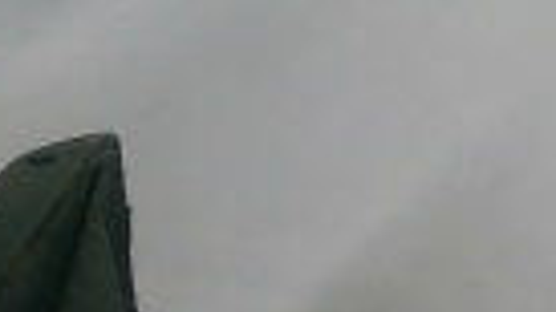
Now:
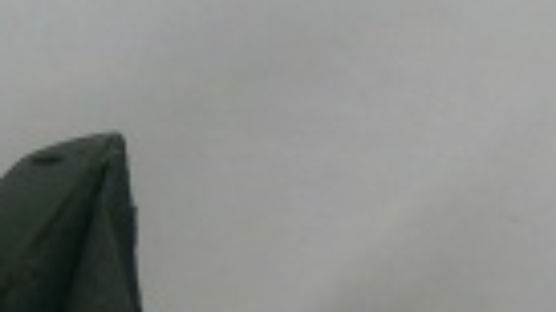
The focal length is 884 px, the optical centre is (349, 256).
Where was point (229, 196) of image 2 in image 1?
out of view
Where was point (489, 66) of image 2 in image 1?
[509, 199]
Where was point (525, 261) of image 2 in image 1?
out of view
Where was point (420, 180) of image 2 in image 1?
out of view
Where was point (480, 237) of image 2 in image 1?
out of view
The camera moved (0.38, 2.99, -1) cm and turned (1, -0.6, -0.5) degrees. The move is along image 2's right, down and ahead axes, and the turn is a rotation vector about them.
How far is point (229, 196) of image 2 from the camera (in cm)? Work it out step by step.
In image 1: out of view, so can't triangulate
Estimated depth ≈ 15.3 cm
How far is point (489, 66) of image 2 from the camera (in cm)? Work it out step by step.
In image 1: (509, 199)
Lens distortion: small
With the camera's turn undone = (509, 199) rotated by (-1, 0.6, 0.5) degrees = (519, 216)
Parallax in y = 216 - 66 = 150 px
Pixels from centre = 216 - 256 = -40 px
Depth = (focal length × move down - pixels from centre × move ahead) / parallax = (884 × 2.99 - (-40) × (-1)) / 150 = (2643.16 - 40) / 150 = 2603.16 / 150 = 17.4 cm
